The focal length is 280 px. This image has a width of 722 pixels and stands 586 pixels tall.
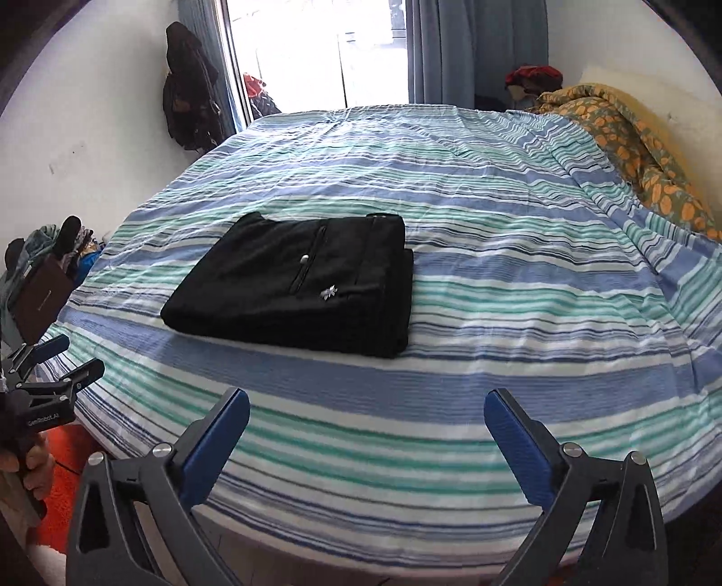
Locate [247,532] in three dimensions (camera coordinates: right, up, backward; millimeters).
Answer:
(-97, -187, -162)

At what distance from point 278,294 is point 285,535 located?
248 millimetres

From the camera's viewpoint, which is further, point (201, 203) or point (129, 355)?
point (201, 203)

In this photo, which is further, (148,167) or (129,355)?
(148,167)

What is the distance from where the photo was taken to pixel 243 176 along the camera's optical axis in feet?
2.261

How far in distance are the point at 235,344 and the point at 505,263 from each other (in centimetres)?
37.0

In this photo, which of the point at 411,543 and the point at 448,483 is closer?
the point at 411,543

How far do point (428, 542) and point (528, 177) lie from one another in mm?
761

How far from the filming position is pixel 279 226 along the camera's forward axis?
408 mm

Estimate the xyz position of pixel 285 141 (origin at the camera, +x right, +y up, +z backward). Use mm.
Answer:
(-306, 654, -920)

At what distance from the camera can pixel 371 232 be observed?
352 millimetres

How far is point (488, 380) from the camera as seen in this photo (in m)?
0.239

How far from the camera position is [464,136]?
0.825m

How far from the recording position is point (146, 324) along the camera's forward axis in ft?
1.106

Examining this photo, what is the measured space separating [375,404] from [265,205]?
0.461 m

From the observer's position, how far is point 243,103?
1.989 metres

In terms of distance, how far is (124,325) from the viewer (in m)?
0.341
